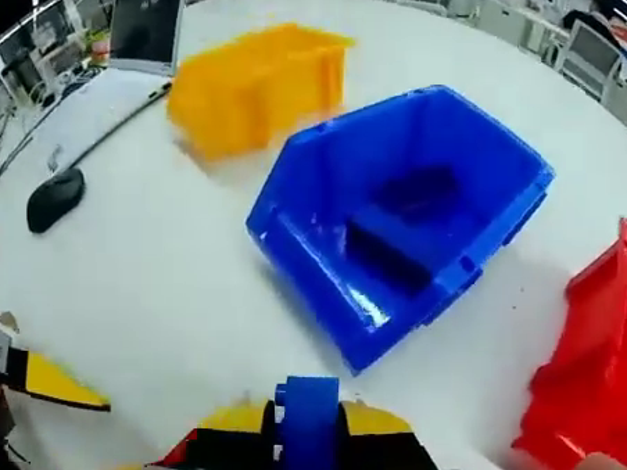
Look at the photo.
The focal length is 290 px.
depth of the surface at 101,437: 5.0 in
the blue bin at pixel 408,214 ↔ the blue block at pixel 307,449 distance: 6.8 in
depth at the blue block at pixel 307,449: 3.2 in
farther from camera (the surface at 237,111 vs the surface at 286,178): The surface at 237,111
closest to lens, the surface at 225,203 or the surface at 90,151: The surface at 225,203
